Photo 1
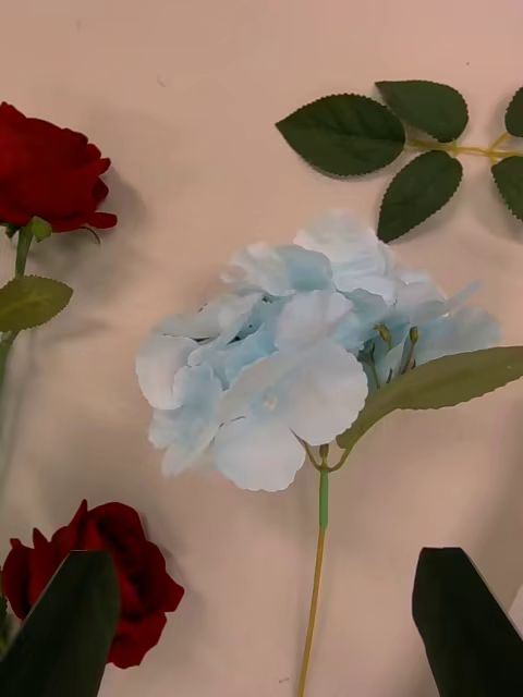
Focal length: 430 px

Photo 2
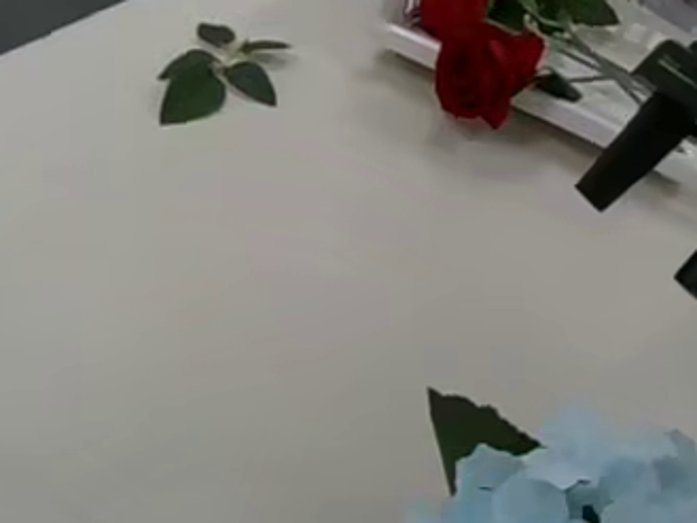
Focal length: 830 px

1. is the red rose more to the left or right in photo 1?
left
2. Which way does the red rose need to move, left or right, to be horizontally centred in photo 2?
left
